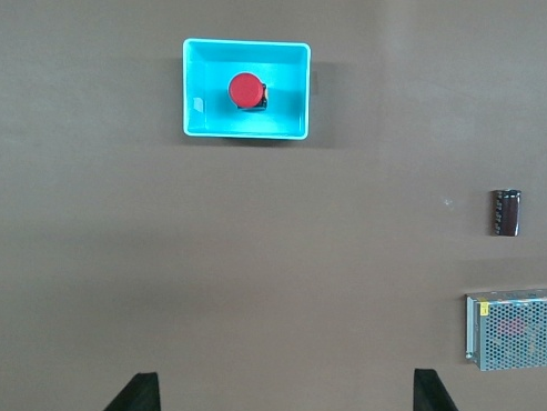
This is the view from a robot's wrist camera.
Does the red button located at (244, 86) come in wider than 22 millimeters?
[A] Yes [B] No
[A] Yes
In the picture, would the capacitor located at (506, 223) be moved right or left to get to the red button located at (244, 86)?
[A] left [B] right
[A] left
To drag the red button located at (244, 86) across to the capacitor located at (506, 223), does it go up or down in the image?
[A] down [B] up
[A] down
